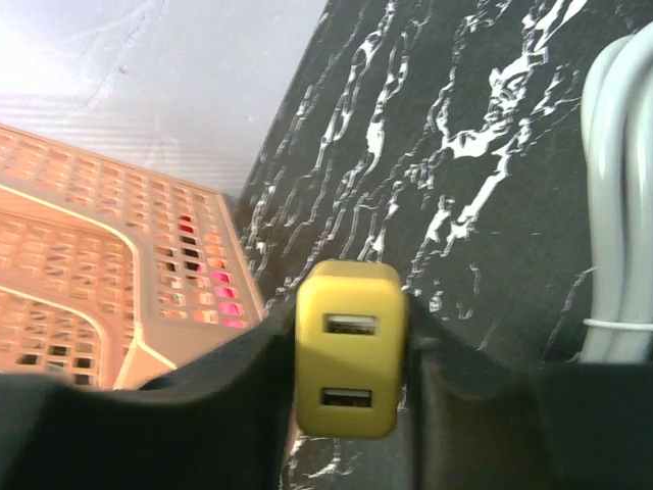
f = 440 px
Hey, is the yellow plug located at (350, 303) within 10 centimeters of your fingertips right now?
Yes.
